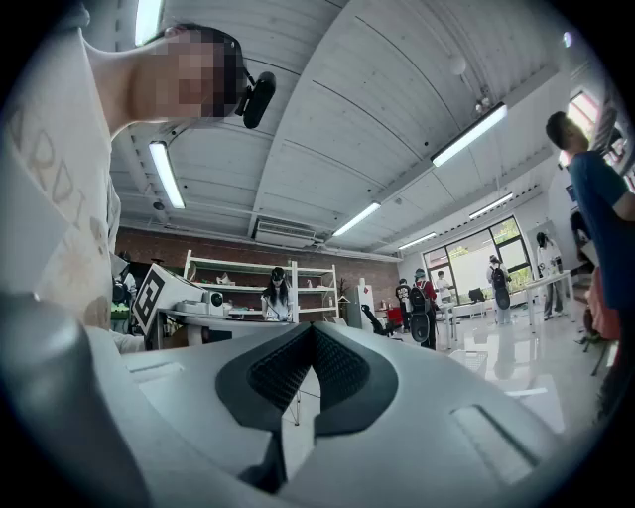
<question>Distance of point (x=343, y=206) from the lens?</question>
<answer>2.84 m.</answer>
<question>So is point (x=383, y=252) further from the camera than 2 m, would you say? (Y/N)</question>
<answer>Y.</answer>
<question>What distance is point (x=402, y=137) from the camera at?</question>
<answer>1.45 m.</answer>
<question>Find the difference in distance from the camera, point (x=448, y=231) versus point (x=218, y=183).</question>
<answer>2.17 m.</answer>
